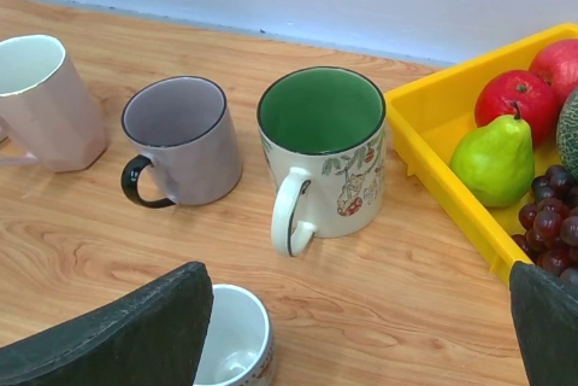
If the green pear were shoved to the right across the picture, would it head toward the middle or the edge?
The edge
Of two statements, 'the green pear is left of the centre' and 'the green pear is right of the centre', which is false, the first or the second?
The first
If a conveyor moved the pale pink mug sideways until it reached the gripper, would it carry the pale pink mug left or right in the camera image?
Right
